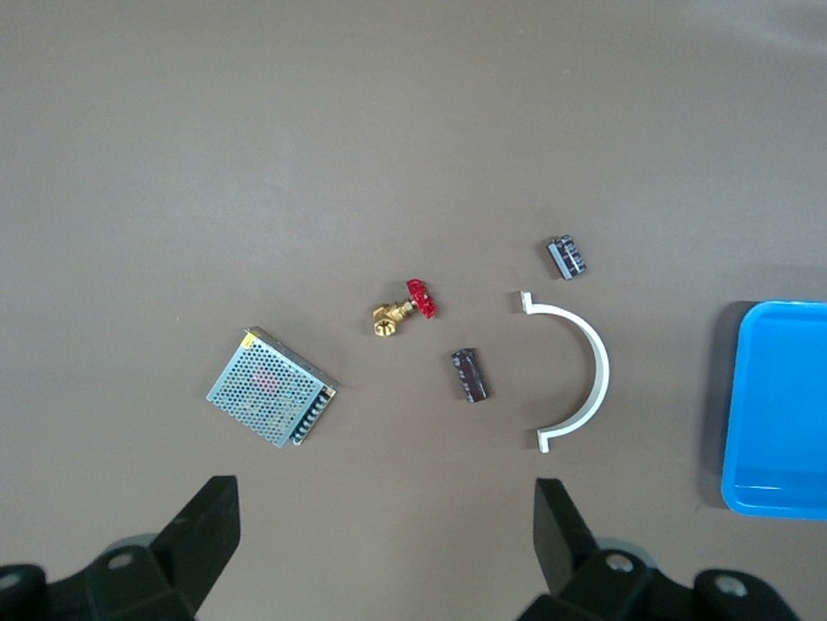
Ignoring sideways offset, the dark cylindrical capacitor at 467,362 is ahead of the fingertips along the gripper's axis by 440 mm.
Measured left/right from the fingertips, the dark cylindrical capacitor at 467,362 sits 69 mm right.
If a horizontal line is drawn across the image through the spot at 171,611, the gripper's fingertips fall above it.
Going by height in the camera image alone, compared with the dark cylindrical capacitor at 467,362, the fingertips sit lower.
